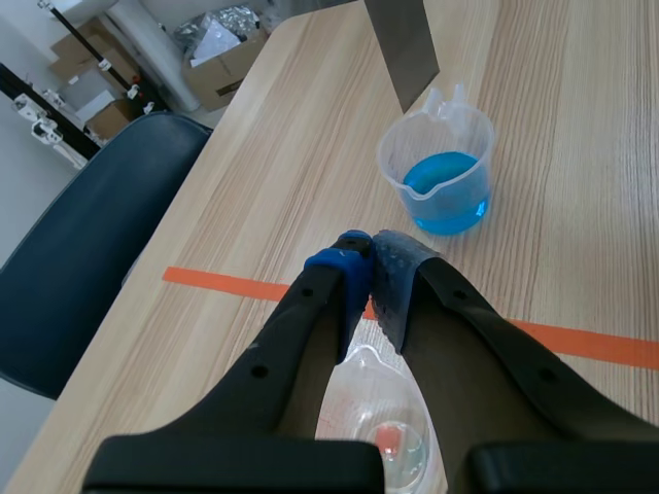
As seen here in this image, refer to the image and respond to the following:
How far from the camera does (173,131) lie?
0.619 metres

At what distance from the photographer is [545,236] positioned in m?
0.340

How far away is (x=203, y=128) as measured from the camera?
2.088 ft

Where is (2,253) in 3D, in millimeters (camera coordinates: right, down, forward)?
(-1235, -3, 1497)

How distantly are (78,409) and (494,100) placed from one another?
572 millimetres

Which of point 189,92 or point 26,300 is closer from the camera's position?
point 26,300

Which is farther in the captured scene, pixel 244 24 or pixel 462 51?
pixel 244 24

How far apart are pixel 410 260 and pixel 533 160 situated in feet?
1.117

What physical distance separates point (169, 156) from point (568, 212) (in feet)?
1.779

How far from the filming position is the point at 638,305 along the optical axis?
286mm

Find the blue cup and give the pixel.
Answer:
(442, 178)

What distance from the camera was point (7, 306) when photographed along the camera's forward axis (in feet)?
1.667

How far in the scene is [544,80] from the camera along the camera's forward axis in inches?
17.01

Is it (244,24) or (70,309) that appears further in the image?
(244,24)

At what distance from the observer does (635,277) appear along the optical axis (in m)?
0.296

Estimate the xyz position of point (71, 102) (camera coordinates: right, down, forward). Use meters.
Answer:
(-1.375, -0.801, 2.108)

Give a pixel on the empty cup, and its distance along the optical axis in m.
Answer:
(383, 437), 0.305 m

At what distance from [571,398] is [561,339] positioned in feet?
0.882

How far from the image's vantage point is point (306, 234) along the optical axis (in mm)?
448
